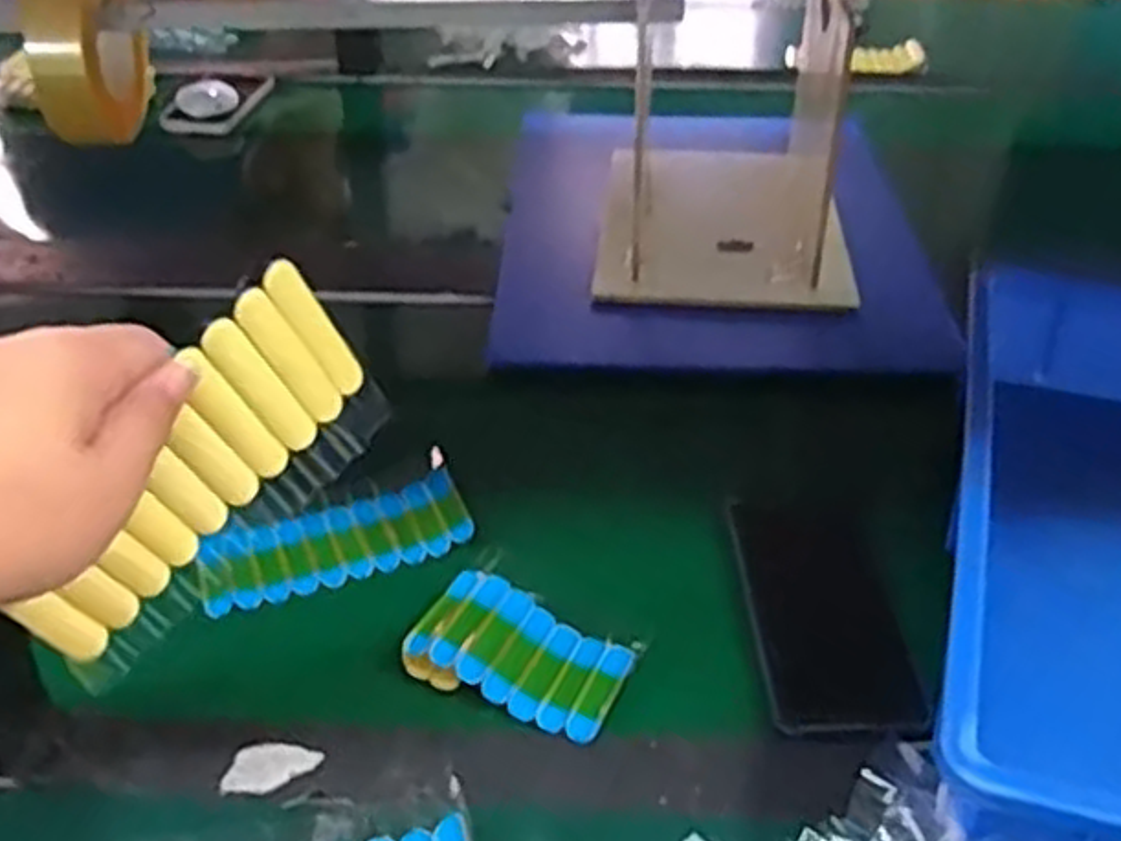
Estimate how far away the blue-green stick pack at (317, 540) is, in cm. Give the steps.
Edge pixels: (193, 579), (465, 504)
Real size across the line of sight ≈ 16.1 cm
Apparent size = √((465 - 193)² + (579 - 504)²) = 282 px
Focal length ≈ 1160 px
Depth = focal length × real size / apparent size = 1160 × 16.1 / 282 = 66.2 cm
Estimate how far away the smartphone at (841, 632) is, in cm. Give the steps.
Edge pixels: (798, 503), (854, 735)
Real size across the line of sight ≈ 12.5 cm
Apparent size = √((854 - 798)² + (735 - 503)²) = 239 px
Depth = focal length × real size / apparent size = 1160 × 12.5 / 239 = 60.7 cm
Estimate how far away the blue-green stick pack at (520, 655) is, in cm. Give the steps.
Edge pixels: (426, 610), (615, 706)
Real size across the line of sight ≈ 10.6 cm
Apparent size = √((615 - 426)² + (706 - 610)²) = 212 px
Depth = focal length × real size / apparent size = 1160 × 10.6 / 212 = 58.0 cm
